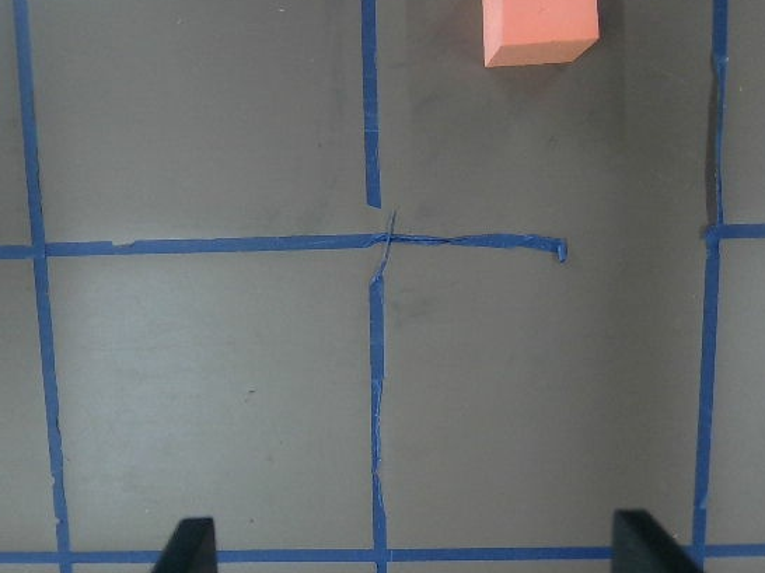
**Identify whether the end effector should move up or down in the wrist image to point at the orange block. Tell me briefly.**
Should be up.

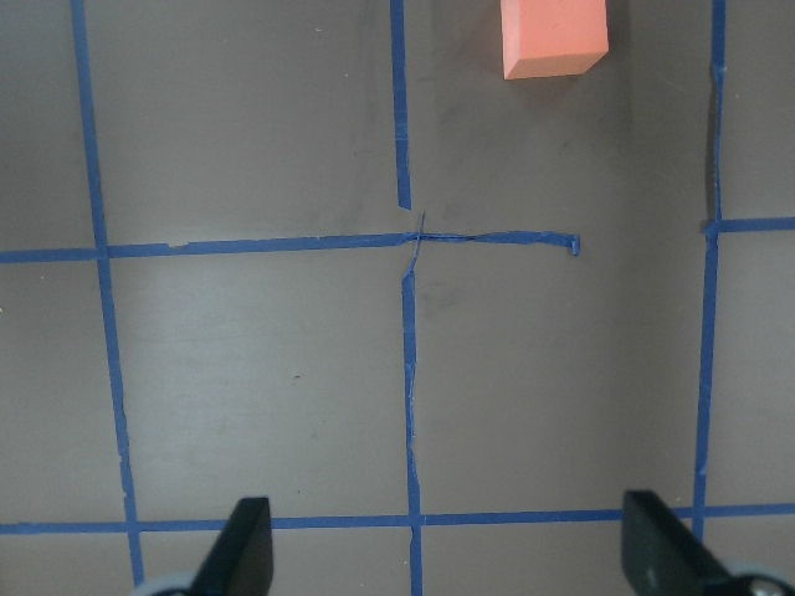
**Identify whether the end effector should move up or down in the wrist image to point at the orange block. Tell me briefly.**
Should be up.

